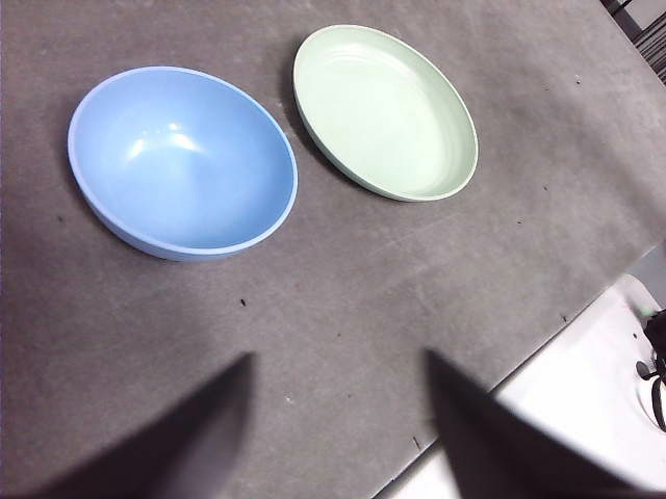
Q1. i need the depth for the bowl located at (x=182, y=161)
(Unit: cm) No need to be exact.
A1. 34 centimetres.

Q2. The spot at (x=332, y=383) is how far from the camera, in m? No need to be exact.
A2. Approximately 0.33 metres.

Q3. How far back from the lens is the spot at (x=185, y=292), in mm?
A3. 311 millimetres from the camera.

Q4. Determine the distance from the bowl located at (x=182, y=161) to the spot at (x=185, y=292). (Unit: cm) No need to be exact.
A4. Straight line: 10 centimetres.

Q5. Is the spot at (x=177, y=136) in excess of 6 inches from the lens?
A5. Yep.

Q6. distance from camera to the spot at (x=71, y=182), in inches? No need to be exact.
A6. That's 12 inches.

